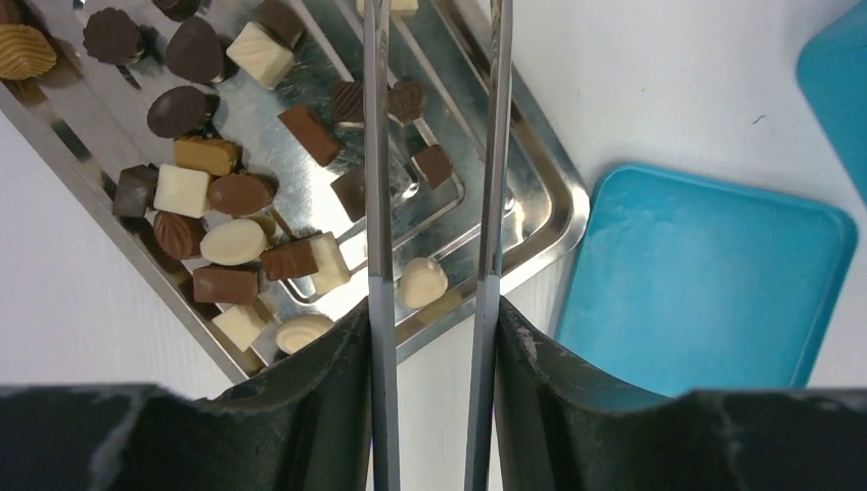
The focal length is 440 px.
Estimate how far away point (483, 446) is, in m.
0.119
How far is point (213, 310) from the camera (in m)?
0.284
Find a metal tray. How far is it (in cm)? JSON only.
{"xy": [77, 112], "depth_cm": 26.1}
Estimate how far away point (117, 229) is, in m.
0.263
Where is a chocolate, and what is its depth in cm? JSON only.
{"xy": [317, 140], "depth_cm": 25.3}
